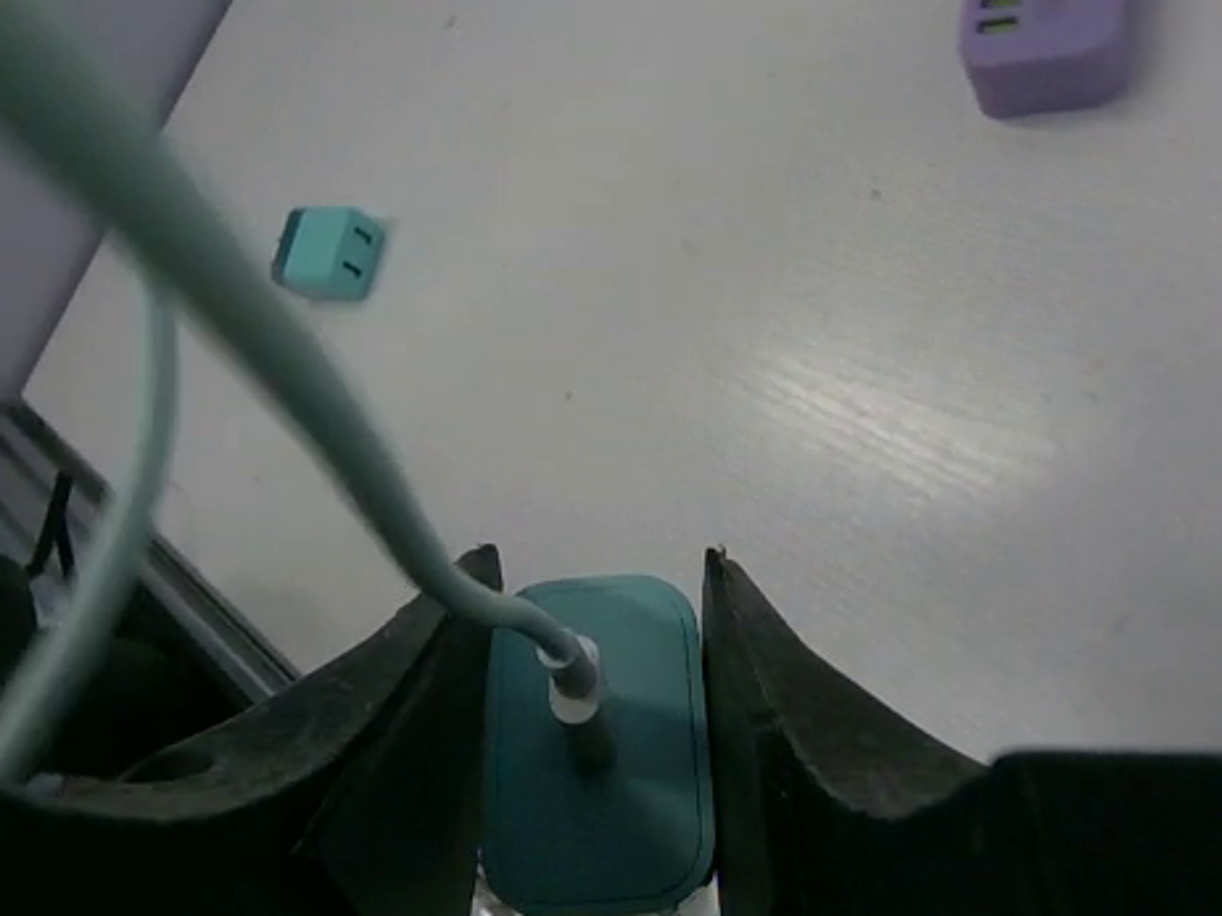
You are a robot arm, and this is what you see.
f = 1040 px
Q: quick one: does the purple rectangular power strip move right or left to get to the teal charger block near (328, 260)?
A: left
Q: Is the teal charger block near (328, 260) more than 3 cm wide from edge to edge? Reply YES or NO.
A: YES
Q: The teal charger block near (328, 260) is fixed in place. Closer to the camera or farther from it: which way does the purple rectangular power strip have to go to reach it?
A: farther
